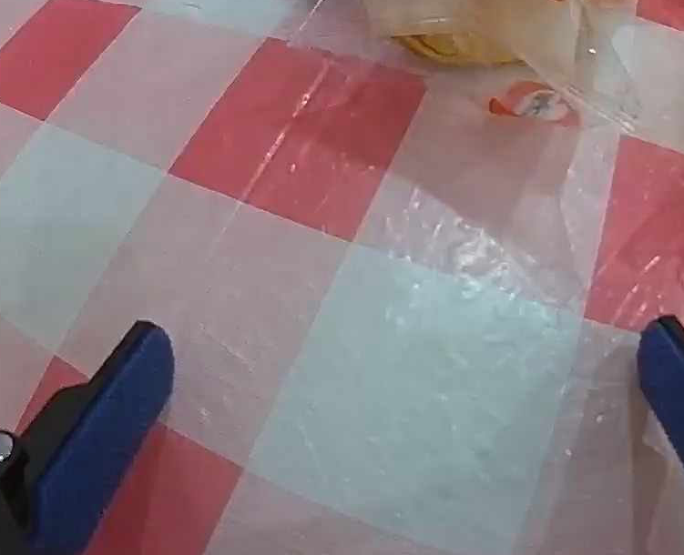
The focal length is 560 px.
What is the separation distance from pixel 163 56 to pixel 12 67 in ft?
0.222

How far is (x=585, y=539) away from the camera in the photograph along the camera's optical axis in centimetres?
9.7

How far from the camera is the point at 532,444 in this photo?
0.107 metres

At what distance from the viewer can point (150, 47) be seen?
6.63 inches

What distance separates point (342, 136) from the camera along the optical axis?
0.144 m

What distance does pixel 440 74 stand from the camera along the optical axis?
150mm

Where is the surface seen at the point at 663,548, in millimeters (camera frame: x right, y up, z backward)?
(62, -59, -92)

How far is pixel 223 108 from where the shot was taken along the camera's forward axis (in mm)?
152

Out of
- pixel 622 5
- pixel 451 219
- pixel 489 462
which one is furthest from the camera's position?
pixel 622 5

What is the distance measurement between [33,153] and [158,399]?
0.311 ft

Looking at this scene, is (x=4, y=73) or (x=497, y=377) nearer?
(x=497, y=377)

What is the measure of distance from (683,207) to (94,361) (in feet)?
0.491

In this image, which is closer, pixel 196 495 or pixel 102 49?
pixel 196 495

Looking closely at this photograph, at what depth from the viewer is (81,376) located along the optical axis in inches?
4.83

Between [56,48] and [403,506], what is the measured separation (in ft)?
0.609

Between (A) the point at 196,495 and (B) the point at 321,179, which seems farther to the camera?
(B) the point at 321,179

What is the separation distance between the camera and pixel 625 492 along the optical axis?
99 millimetres

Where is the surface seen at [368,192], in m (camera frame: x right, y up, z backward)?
(0.006, 0.021, -0.136)

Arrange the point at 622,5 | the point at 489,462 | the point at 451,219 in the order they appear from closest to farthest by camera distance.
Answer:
the point at 489,462 → the point at 451,219 → the point at 622,5

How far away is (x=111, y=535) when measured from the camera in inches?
4.19

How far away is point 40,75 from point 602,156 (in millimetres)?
184

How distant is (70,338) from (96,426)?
4.9 cm

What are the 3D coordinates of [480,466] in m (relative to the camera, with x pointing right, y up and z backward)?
(0.026, -0.039, -0.106)
